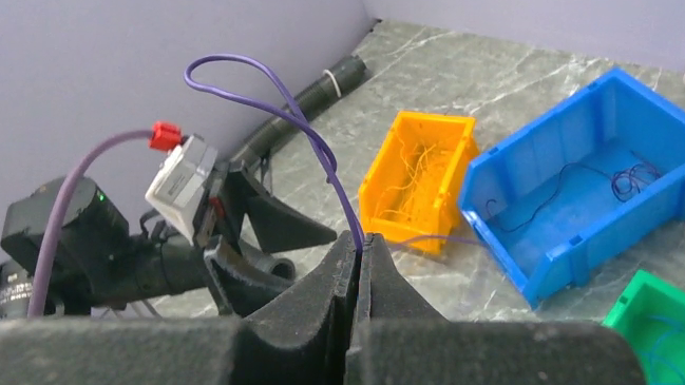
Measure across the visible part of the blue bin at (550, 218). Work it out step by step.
True size ≈ 17.1 cm
Edges: (552, 110), (638, 240)
Apparent size = sqrt((638 - 552)^2 + (240 - 110)^2) = 156 px
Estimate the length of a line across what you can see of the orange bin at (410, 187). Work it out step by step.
True size ≈ 18.3 cm
Edges: (399, 242), (434, 114)
Apparent size = sqrt((434 - 399)^2 + (242 - 114)^2) = 133 px
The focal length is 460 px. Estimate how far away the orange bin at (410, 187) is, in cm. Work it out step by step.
Depth = focal length * true size / apparent size = 460 * 18.3 / 133 = 63.3 cm
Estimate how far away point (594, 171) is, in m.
0.578
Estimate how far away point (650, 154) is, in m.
0.537
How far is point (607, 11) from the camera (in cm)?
61.9
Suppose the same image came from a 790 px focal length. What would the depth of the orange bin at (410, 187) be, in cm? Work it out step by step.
Depth = focal length * true size / apparent size = 790 * 18.3 / 133 = 108.7 cm
